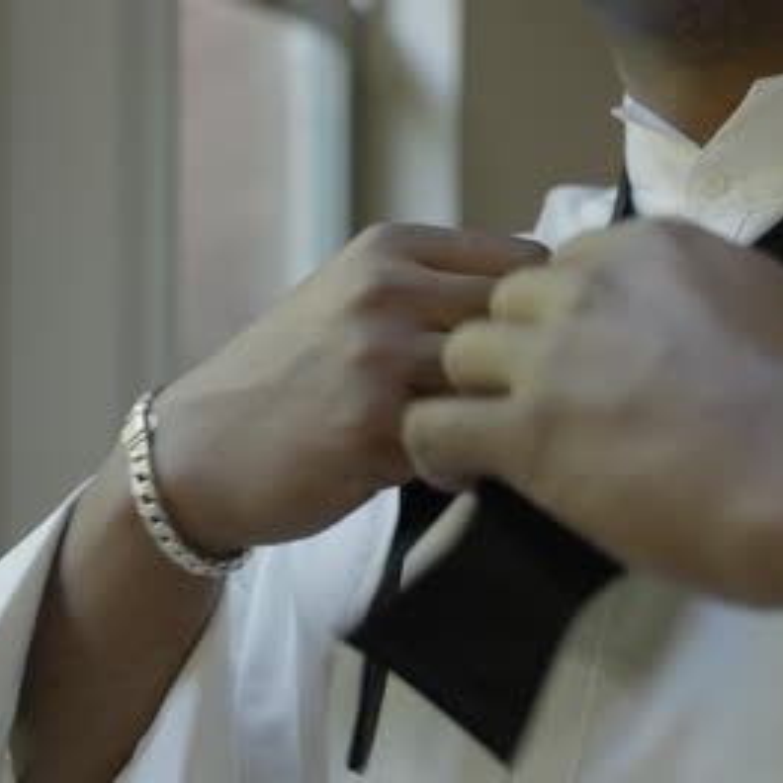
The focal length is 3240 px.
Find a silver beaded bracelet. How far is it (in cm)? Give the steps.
Pixel: (152, 499)
Opposite edges: (126, 419), (200, 576)
Span in pixels = √((200 - 126)² + (576 - 419)²) = 174 px
Actual span ≈ 6.9 cm
Depth = focal length × actual span / span in pixels = 3240 × 6.9 / 174 = 128.5 cm
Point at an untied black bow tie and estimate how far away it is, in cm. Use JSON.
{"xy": [538, 559], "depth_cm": 112.4}
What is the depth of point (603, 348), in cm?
105.6
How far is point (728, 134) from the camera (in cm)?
135.3
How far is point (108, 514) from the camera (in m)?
1.306
